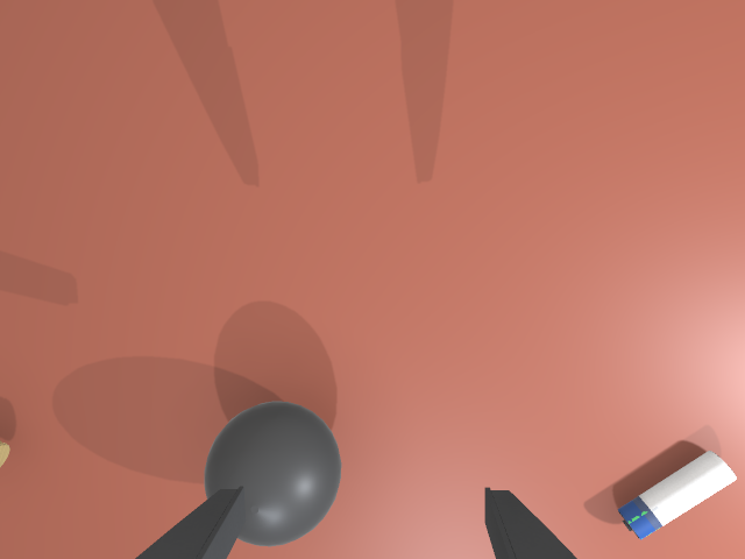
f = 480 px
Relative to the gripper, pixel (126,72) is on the left.
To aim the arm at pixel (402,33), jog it 11 mm right and 159 mm up.
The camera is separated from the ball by 177 mm.
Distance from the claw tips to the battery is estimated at 162 mm.
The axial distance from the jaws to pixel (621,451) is 95 mm.
